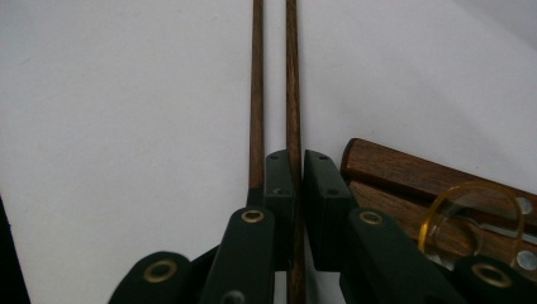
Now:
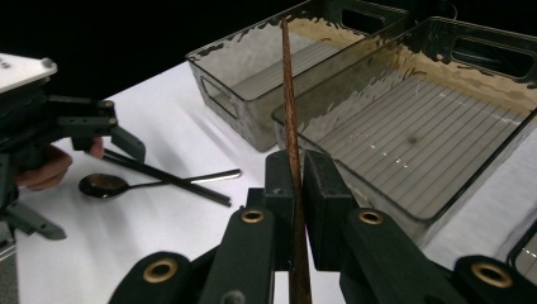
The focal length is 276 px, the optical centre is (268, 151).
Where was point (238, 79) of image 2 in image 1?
out of view
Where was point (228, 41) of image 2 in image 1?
out of view
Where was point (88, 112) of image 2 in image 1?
moved
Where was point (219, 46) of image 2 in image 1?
out of view
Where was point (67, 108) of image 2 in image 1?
moved
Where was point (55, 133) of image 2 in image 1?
moved
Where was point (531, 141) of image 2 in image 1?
out of view
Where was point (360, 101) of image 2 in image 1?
out of view
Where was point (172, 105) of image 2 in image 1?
out of view
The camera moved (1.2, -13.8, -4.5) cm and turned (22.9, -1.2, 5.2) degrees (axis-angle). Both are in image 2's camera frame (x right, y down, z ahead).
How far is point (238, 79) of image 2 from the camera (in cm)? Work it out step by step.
Match in image 1: out of view, so can't triangulate
Depth ~ 43.1 cm
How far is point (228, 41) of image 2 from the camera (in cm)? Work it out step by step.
Match in image 1: out of view, so can't triangulate
Depth ~ 38.9 cm
